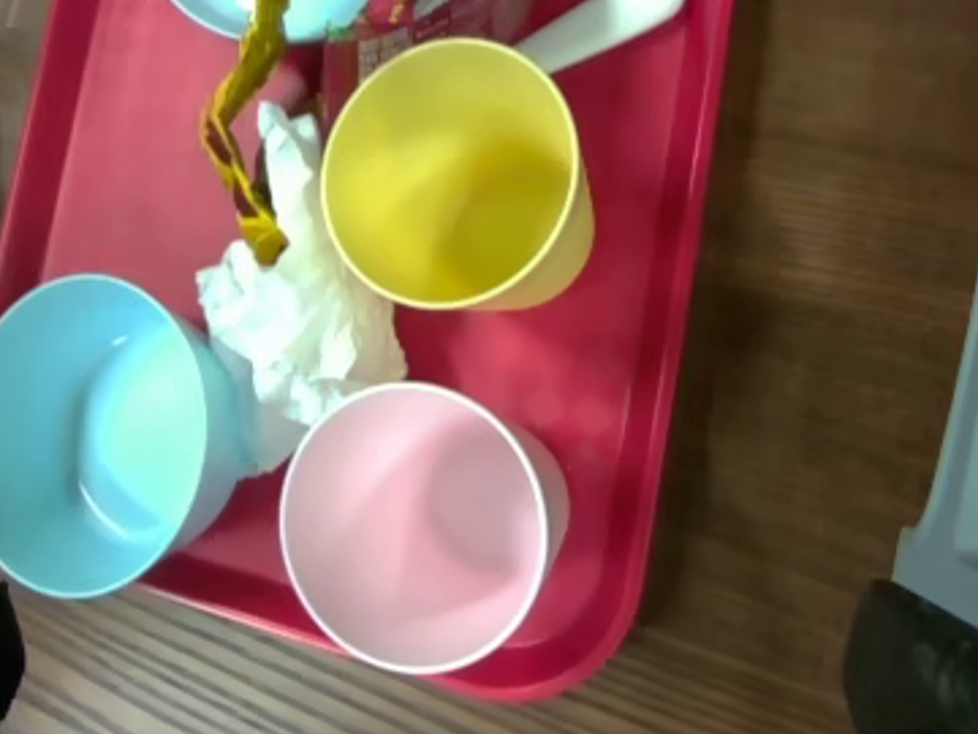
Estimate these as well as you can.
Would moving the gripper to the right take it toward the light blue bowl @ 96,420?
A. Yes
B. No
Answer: B
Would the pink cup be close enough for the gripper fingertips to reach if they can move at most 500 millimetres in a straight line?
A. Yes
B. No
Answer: A
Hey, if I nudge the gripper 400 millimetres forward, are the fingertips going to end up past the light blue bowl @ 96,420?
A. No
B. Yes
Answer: B
